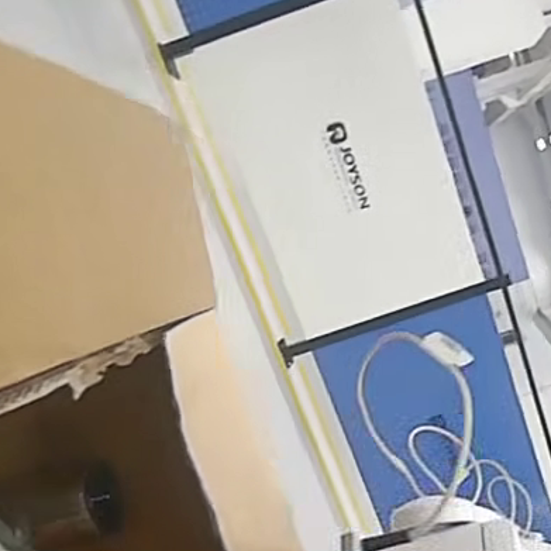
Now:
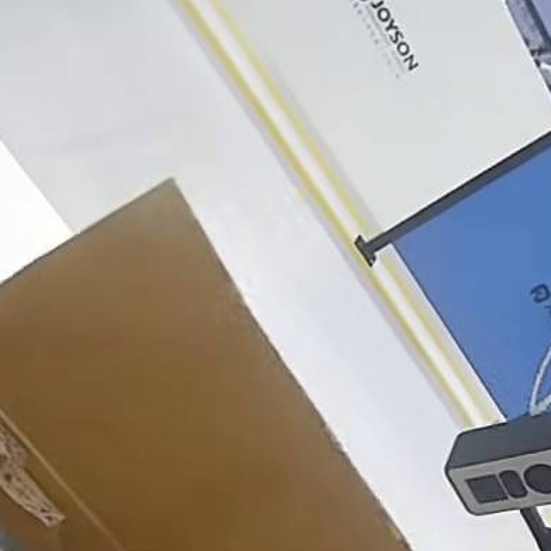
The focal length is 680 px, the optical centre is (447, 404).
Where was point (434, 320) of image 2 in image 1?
[336, 428]
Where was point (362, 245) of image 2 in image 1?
[284, 348]
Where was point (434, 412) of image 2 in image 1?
[320, 514]
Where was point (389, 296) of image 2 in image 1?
[298, 397]
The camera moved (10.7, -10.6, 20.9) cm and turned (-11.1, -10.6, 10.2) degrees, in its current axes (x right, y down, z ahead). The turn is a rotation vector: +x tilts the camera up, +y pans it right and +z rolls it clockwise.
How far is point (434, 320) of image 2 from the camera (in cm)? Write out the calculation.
Same point in image 1: (336, 428)
Lens distortion: small
Without the rotation = (336, 428) rotated by (11.1, 10.6, -10.2) degrees = (456, 304)
Disparity in x = 456 - 434 = 22 px
Pixels from centre = 456 - 447 = 9 px
Depth = (focal length · move right - pixels from centre · move ahead) / disparity = (680 · 10.7 - 9 · 20.9) / 22 = (7276 - 188.1) / 22 = 7087.9 / 22 = 322.2 cm
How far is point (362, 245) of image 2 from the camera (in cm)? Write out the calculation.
Same point in image 1: (284, 348)
Lens distortion: small
Without the rotation = (284, 348) rotated by (11.1, 10.6, -10.2) degrees = (390, 235)
Disparity in x = 390 - 362 = 28 px
Pixels from centre = 390 - 447 = -57 px
Depth = (focal length · move right - pixels from centre · move ahead) / disparity = (680 · 10.7 - (-57) · 20.9) / 28 = (7276 - (-1191.3)) / 28 = 8467.3 / 28 = 302.4 cm
